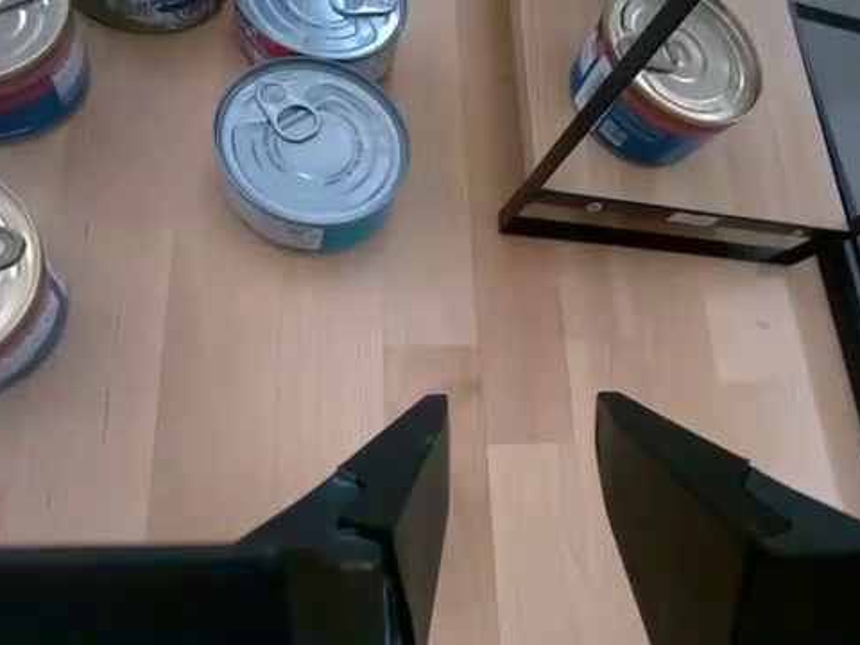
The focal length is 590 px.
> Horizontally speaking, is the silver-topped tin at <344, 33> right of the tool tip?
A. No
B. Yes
A
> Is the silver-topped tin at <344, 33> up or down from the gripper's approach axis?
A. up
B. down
A
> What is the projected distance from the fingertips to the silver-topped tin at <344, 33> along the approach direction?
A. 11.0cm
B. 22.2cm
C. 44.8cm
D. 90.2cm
B
